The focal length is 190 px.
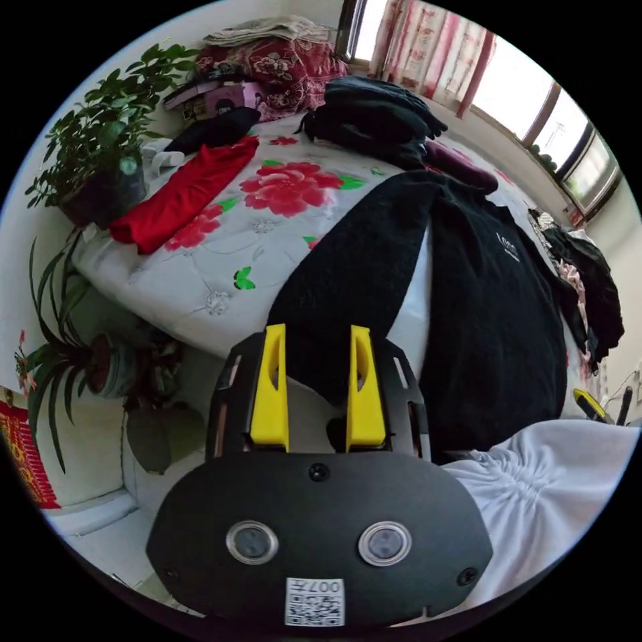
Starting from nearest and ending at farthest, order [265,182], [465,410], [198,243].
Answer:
[465,410]
[198,243]
[265,182]

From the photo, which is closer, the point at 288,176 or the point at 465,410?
the point at 465,410

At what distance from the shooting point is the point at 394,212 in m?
0.309

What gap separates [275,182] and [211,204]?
14.6 centimetres

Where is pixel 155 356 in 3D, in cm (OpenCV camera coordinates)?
(-89.3, 16.8, 75.4)

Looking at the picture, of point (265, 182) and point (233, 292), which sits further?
point (265, 182)

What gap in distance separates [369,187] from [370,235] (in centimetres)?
18.1

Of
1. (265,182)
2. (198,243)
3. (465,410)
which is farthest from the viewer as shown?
(265,182)

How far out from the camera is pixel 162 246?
254 millimetres

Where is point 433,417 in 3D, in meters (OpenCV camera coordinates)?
(0.143, 0.120, 0.201)

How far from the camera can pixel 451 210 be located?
0.307 metres

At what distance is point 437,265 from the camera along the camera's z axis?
0.277 m

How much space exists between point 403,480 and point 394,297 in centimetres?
24.2

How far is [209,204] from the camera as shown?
0.302m

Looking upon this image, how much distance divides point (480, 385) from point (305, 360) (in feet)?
0.828

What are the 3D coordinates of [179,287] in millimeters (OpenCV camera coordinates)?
(-220, -57, 235)

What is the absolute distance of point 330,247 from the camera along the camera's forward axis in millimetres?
274

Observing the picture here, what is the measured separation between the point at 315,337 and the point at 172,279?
0.247 metres

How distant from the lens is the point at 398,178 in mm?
361

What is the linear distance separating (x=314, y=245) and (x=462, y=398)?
0.314 meters

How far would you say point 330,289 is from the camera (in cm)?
24.7

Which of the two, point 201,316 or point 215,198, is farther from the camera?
point 215,198

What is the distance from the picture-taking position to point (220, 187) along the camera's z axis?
0.313 meters
